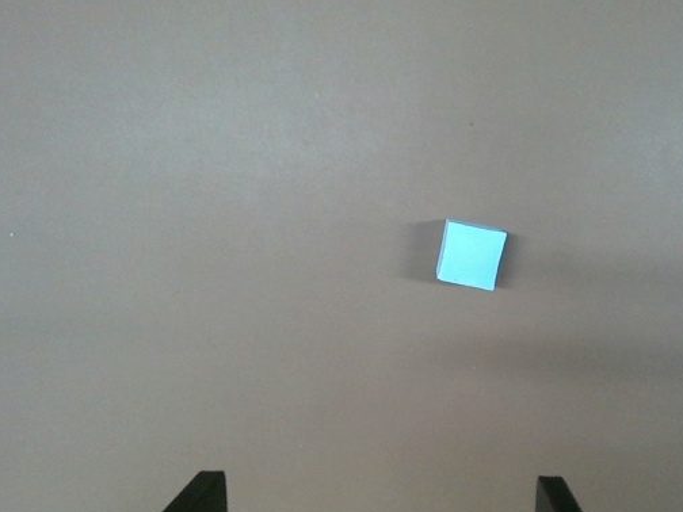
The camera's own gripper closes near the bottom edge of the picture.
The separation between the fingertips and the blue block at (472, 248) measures 38.9 cm.
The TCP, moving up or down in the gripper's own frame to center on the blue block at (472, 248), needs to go 8.9 cm up.
